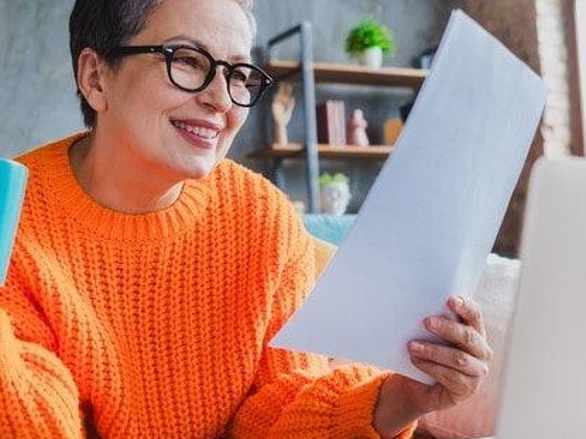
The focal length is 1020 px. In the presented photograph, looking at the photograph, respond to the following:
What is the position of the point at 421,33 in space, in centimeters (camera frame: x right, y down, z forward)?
(69, -99, 545)

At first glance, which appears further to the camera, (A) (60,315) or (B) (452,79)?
(A) (60,315)

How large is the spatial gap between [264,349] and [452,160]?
0.62m

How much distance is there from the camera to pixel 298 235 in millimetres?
1453

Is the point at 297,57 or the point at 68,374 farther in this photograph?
the point at 297,57

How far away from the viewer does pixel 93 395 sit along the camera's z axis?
1224 mm

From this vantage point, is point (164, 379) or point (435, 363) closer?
point (435, 363)

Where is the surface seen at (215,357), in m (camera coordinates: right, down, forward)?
(-0.10, 0.18, 1.31)

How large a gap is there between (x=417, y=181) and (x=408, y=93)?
15.4 ft

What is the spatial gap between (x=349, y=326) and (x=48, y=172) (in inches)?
23.5

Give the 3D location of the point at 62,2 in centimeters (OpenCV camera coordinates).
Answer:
(-103, -98, 469)

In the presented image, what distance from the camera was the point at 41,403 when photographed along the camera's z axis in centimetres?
104

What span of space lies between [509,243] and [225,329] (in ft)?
12.7

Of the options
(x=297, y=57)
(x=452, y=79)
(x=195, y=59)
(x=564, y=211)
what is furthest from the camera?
(x=297, y=57)

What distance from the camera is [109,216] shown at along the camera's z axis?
132 cm

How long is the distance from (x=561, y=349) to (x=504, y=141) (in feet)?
0.88

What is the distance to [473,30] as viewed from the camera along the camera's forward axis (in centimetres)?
73

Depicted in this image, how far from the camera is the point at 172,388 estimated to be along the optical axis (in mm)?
1272

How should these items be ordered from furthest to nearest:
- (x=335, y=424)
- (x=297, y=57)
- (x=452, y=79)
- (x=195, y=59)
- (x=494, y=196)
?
(x=297, y=57) → (x=195, y=59) → (x=335, y=424) → (x=494, y=196) → (x=452, y=79)

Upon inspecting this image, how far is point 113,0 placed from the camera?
1379 millimetres

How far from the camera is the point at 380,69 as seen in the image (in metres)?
5.02

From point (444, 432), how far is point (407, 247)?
0.99 m

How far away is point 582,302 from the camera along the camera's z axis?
0.60m
